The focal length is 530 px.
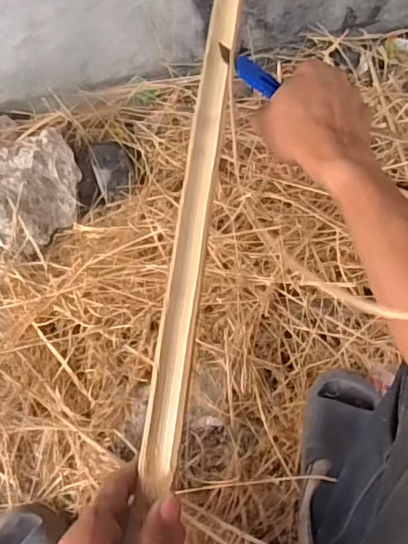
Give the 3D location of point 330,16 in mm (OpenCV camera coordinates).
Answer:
(276, -551, 1140)

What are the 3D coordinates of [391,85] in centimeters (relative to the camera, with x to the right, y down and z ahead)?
(39.0, -38.7, 108.3)

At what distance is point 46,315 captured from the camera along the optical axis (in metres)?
0.92

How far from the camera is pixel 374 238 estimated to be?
14.83 inches

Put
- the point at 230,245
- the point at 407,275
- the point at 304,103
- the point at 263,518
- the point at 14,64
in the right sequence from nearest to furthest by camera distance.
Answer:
1. the point at 407,275
2. the point at 304,103
3. the point at 263,518
4. the point at 230,245
5. the point at 14,64

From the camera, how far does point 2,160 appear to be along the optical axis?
3.438 ft

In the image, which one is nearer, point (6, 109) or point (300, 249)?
point (300, 249)

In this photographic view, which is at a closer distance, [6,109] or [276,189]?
[276,189]

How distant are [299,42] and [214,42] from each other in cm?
78.4

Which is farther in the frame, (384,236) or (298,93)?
(298,93)

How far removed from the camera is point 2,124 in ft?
3.75

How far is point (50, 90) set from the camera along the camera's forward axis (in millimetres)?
1128

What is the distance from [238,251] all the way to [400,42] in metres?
0.68

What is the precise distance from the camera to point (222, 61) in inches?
17.99

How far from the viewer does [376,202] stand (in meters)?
0.38

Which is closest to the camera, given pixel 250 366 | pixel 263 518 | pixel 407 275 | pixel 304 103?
pixel 407 275

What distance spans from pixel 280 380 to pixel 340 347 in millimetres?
114

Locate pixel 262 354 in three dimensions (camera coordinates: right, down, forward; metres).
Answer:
(0.100, 0.138, 0.874)

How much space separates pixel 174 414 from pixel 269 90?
0.947ft

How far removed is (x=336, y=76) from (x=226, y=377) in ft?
1.76

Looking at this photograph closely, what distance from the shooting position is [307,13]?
3.703 ft

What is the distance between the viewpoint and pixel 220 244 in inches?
37.35

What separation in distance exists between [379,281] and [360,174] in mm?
84
